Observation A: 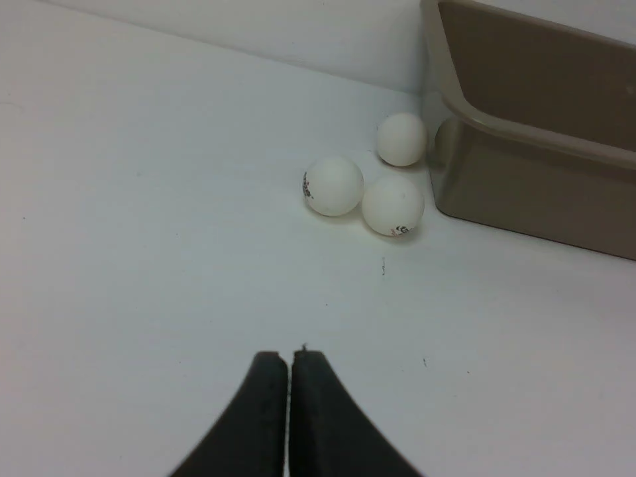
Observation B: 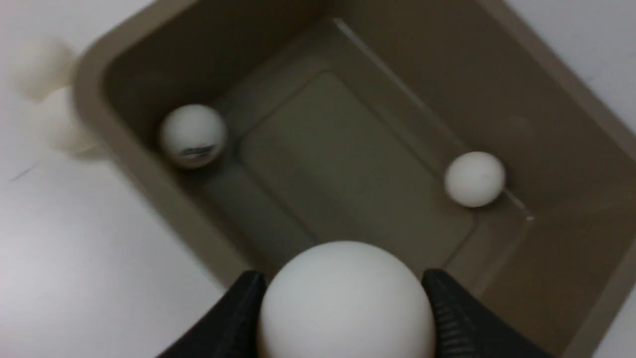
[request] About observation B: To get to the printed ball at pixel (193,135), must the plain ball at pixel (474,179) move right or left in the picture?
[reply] left
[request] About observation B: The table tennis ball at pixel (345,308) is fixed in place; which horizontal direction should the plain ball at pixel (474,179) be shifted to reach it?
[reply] left
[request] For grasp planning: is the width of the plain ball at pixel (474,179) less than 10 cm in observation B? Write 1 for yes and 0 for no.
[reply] 1
